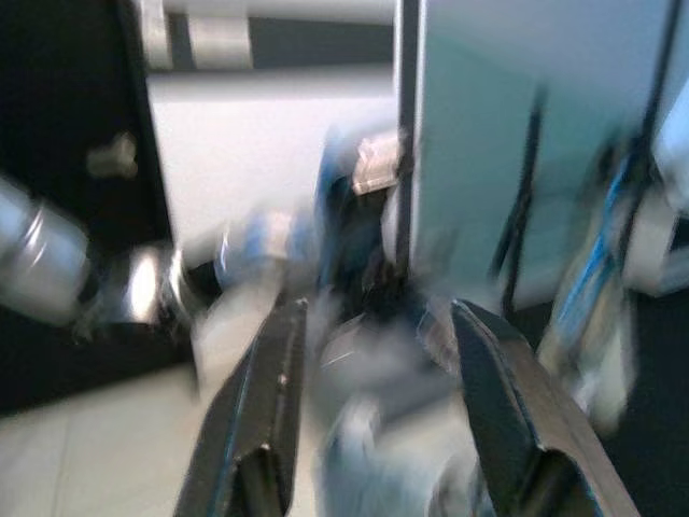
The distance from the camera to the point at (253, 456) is 65 mm.
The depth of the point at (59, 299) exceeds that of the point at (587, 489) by 263 mm.
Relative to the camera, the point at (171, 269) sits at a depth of 358 mm.
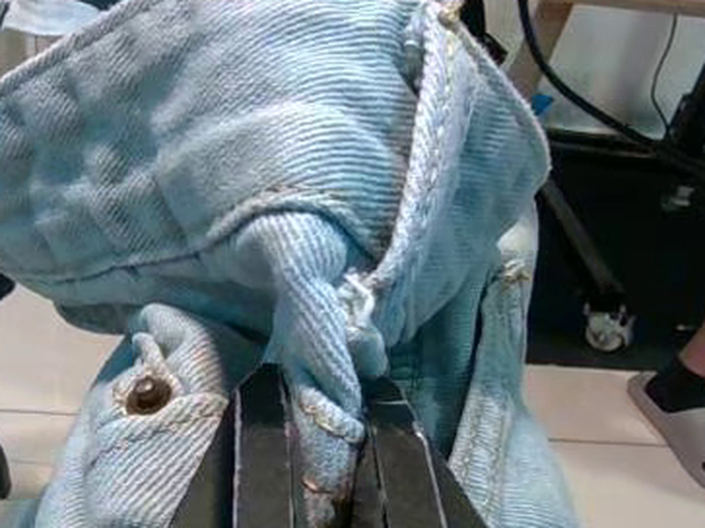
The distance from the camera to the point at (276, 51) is 102 mm.
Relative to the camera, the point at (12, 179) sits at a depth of 134 mm.
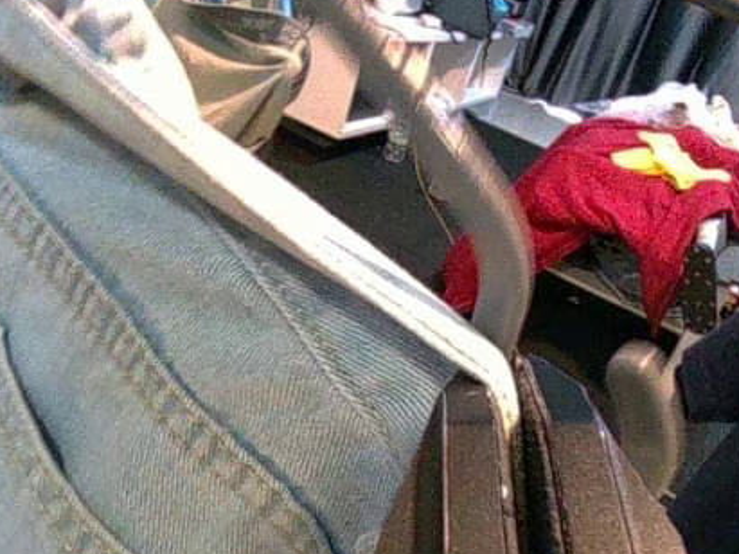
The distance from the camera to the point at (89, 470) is 127 mm.
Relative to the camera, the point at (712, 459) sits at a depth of 615 mm.
